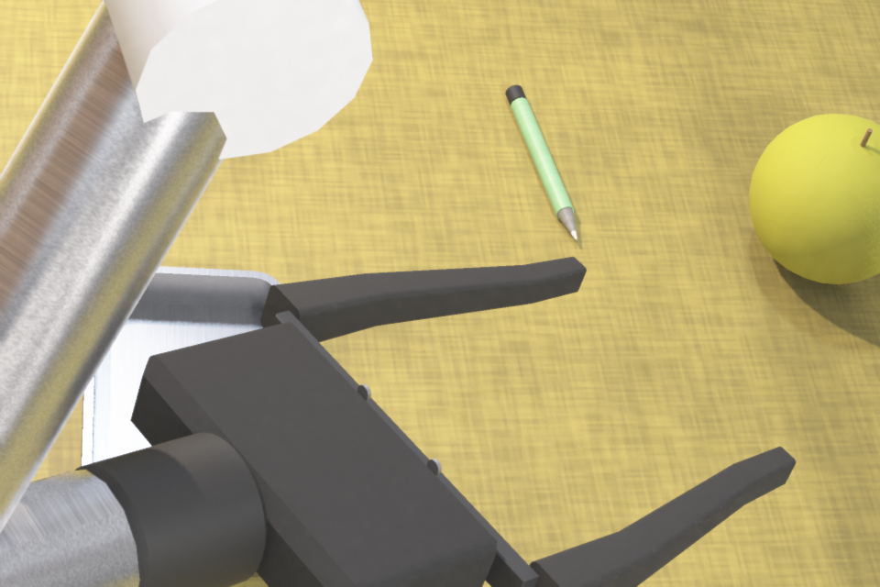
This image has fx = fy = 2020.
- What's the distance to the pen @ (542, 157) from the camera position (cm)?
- 98.7 centimetres.
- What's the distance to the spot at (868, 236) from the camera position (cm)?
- 92.8 centimetres.
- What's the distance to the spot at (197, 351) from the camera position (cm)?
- 57.8 centimetres.
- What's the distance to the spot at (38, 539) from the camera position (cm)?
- 49.2 centimetres.
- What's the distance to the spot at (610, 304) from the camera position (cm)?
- 94.7 centimetres.
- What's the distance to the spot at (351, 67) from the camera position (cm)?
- 45.2 centimetres.
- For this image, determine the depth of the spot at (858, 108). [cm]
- 106.3 centimetres.
